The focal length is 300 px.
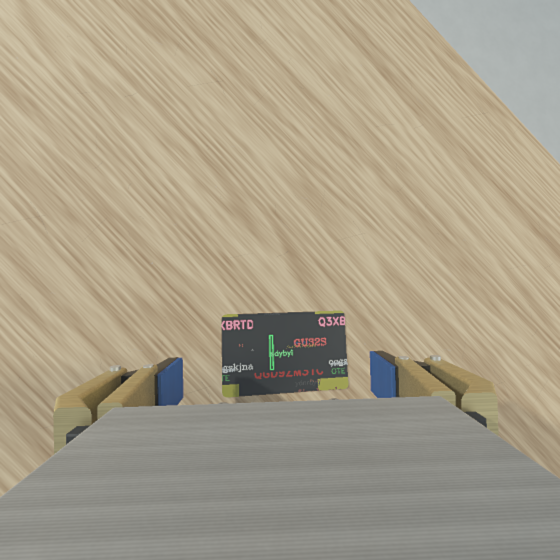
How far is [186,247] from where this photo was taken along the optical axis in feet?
0.658

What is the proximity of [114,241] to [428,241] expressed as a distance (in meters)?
0.225

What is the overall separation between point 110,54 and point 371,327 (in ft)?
0.876

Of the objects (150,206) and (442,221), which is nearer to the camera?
(150,206)

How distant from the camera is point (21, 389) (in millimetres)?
178

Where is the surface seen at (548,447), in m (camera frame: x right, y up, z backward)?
(0.201, -0.125, -0.221)

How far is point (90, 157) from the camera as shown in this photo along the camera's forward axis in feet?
0.650

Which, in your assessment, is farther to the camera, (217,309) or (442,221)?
(442,221)

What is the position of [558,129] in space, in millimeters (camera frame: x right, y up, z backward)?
(1057, 571, -1122)

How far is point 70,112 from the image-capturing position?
0.655 feet

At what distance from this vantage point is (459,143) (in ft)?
0.785

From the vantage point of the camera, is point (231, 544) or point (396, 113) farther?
point (396, 113)

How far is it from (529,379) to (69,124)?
0.378 metres

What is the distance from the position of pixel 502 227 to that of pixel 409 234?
81 millimetres

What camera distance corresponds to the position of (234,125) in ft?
0.704

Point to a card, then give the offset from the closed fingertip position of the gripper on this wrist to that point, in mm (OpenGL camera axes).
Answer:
(283, 353), offset (4, 2, -37)

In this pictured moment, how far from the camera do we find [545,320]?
0.233 meters

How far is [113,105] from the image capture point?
0.204m
